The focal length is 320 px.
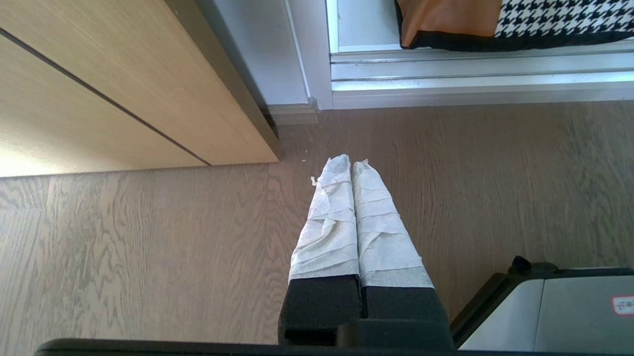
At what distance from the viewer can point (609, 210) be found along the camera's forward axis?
65.6 centimetres

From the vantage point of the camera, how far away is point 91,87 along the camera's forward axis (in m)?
0.373

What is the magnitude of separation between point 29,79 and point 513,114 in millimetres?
836

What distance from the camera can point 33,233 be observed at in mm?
725

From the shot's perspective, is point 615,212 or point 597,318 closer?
point 597,318

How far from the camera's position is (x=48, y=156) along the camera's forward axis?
24.02 inches

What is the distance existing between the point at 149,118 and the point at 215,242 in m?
0.321

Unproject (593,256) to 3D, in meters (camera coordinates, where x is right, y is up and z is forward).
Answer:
(0.552, -0.147, 0.639)

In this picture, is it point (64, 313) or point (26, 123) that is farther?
point (64, 313)

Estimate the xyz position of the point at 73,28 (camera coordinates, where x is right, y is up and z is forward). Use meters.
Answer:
(-0.213, 0.135, 0.279)

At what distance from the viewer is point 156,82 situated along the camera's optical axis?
0.366 metres

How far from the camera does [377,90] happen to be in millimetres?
677

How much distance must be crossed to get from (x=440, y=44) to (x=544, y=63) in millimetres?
233

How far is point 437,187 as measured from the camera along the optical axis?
2.262 ft

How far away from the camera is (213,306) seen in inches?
26.21

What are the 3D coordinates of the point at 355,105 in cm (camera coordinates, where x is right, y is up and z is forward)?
(8.6, 17.6, 73.0)

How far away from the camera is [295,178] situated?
714 mm

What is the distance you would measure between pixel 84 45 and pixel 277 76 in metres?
0.314

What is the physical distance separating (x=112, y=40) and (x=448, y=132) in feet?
2.090

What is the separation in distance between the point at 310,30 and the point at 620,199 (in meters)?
0.709

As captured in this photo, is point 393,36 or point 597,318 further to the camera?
point 393,36
